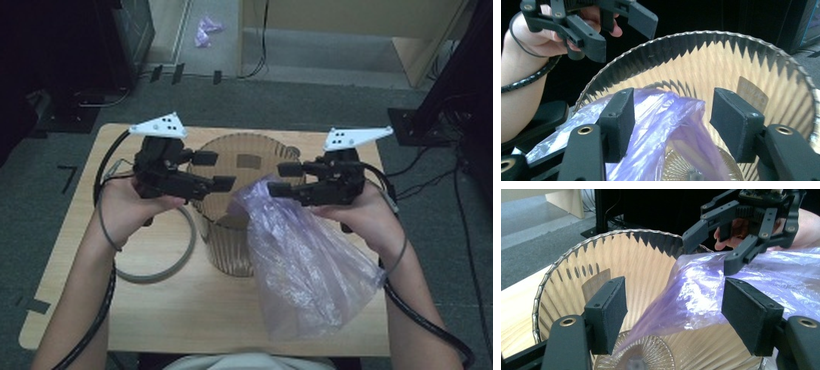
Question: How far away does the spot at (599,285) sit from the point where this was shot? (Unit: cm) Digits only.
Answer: 22.2

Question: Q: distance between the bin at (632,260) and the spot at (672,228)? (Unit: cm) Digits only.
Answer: 118.0

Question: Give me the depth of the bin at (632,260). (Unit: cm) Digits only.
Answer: 24.1

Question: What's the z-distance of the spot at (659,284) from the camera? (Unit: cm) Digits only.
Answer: 26.6

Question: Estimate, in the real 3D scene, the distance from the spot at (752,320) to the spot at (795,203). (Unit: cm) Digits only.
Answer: 16.3

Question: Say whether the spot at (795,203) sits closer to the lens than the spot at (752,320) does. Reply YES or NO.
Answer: NO

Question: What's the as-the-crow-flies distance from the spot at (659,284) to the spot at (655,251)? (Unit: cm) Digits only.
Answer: 5.6

